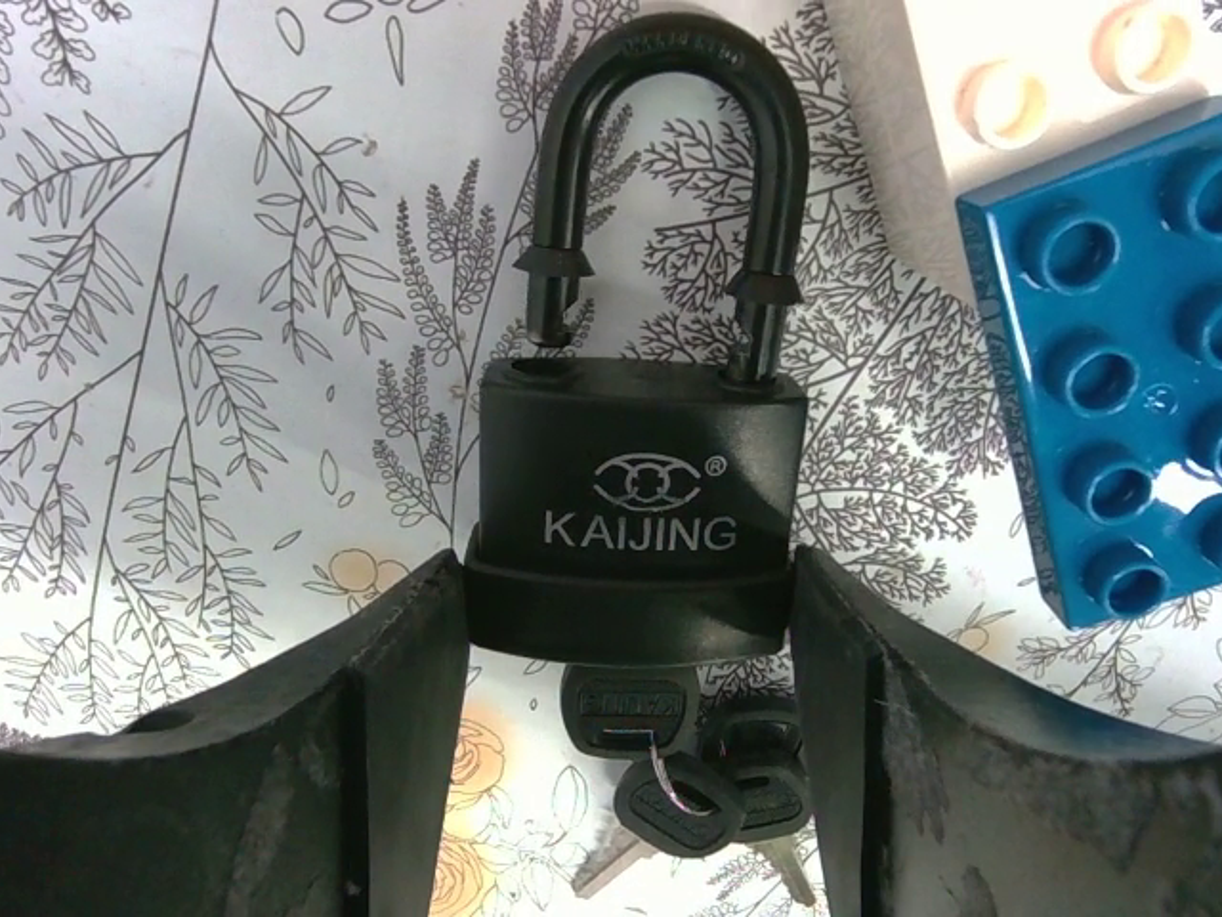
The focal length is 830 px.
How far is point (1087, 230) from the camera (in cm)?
9.4
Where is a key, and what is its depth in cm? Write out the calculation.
Location: (629, 707)
Edge pixels: (561, 711), (691, 713)
Apparent span = sqrt((691 - 561)^2 + (713 - 711)^2) = 130 px
True span: about 2.5 cm
Distance = focal length * true span / apparent span = 830 * 2.5 / 130 = 16.0 cm
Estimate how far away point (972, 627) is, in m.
0.176
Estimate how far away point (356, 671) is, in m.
0.090
